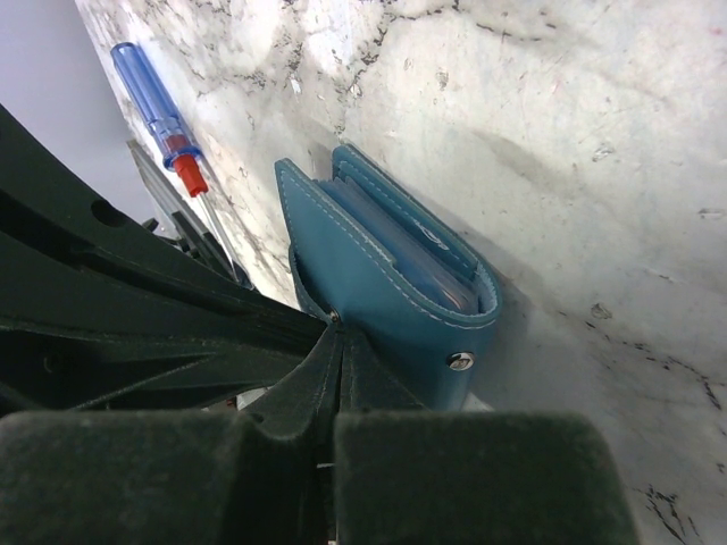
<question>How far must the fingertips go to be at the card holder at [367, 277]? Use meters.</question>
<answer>0.039 m.</answer>
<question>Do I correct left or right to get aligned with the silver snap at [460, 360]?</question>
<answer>Right.</answer>
